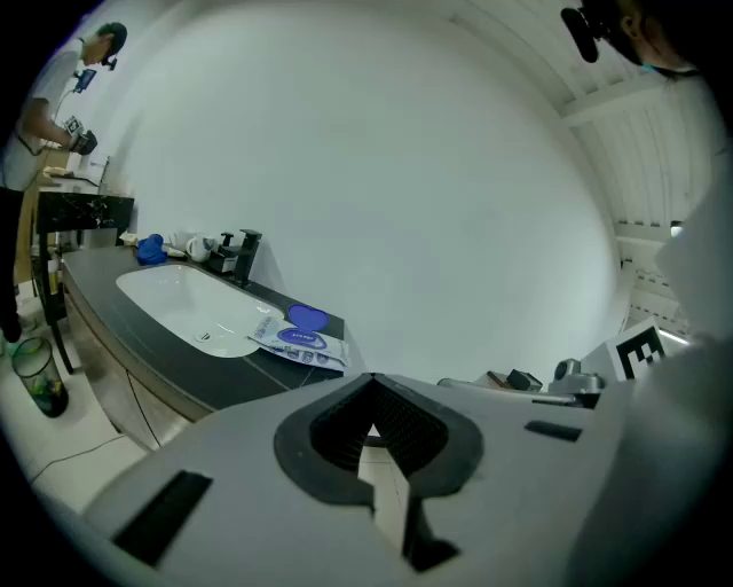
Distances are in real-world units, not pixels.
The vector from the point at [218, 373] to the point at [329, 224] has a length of 51.3 centimeters.
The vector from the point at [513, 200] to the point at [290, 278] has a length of 99.1 centimeters.
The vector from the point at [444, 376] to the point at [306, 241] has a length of 85.4 centimeters.
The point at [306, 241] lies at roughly 56.2 centimeters from the camera.
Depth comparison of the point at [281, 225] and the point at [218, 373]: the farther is the point at [281, 225].
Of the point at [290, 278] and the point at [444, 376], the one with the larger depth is the point at [444, 376].
